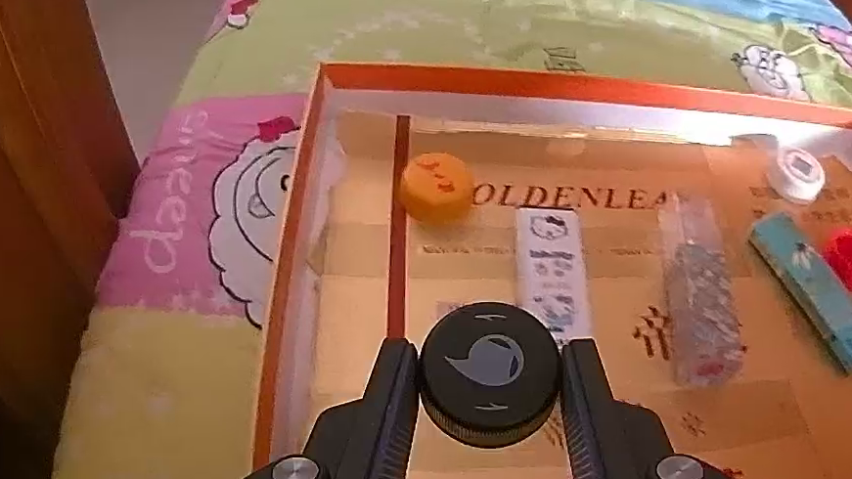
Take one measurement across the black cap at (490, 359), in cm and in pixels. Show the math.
Real size ≈ 3.0 cm
Edge pixels: (490, 303), (490, 447)
Size in the image = 447 - 303 = 144 px
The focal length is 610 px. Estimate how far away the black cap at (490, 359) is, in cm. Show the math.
Distance from the camera = focal length * real size / size in the image = 610 * 3.0 / 144 = 12.7 cm
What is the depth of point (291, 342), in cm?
18.9
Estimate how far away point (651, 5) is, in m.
0.395
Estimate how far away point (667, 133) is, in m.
0.295
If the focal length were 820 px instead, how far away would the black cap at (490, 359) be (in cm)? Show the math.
Distance from the camera = focal length * real size / size in the image = 820 * 3.0 / 144 = 17.1 cm
